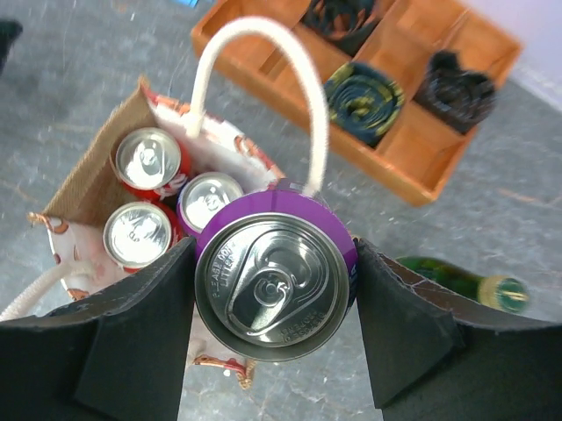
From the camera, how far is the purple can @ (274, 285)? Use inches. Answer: Close to 4.6 inches.
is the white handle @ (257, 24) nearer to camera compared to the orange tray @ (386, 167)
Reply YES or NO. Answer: YES
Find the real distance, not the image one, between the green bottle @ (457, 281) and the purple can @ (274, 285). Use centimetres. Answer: About 21.9 centimetres.
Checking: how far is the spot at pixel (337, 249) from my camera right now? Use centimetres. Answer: Estimated at 11.7 centimetres.
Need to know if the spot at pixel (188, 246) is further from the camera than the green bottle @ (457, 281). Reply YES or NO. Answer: NO
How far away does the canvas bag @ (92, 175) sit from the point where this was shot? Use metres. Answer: I'd say 0.273 metres.
